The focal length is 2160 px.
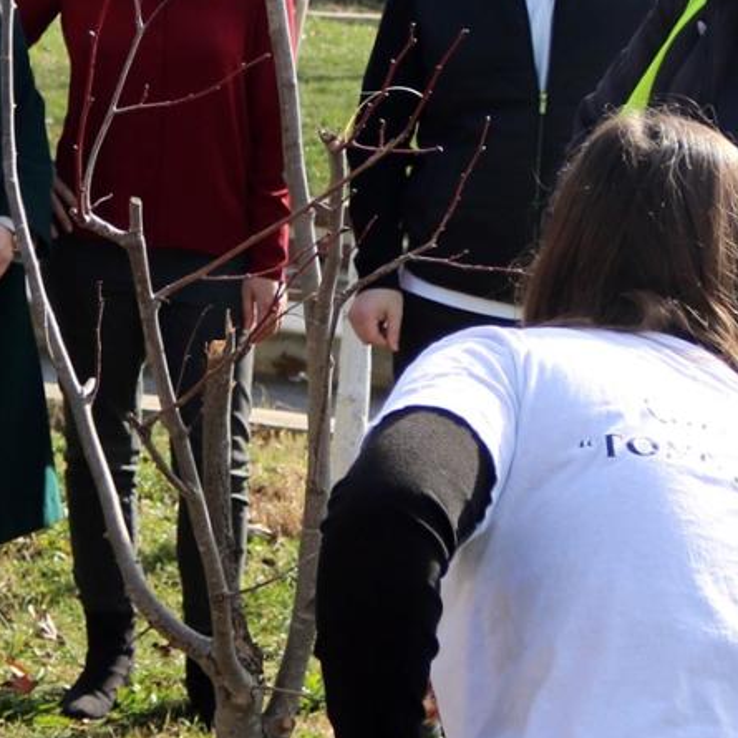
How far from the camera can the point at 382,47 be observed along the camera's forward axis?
4590mm

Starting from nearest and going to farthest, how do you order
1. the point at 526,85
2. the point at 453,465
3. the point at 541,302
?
the point at 453,465 < the point at 541,302 < the point at 526,85

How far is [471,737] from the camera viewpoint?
82.1 inches

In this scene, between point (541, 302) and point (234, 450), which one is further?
point (234, 450)

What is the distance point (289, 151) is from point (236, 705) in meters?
0.75

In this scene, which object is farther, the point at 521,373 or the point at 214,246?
the point at 214,246

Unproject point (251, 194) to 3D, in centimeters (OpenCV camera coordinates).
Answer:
(-27, -39, 487)

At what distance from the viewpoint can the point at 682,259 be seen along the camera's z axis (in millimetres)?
2246

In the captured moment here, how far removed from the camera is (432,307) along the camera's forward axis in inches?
183

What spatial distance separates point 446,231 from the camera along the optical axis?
460 centimetres

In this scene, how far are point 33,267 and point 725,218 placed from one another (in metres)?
1.05

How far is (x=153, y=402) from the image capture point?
6697mm

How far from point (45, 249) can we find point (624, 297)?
270 cm

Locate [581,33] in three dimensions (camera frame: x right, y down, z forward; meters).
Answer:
(0.45, -0.71, 4.56)

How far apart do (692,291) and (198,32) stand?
8.63ft

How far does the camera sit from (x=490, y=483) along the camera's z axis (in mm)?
1967

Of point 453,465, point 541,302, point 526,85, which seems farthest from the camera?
point 526,85

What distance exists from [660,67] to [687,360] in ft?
5.80

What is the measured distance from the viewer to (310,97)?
42.5ft

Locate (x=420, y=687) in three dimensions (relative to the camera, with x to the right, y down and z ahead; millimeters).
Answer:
(47, 290, 1968)

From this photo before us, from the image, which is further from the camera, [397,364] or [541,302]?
[397,364]

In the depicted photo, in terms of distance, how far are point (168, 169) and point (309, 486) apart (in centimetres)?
196

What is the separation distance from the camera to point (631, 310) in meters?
2.22
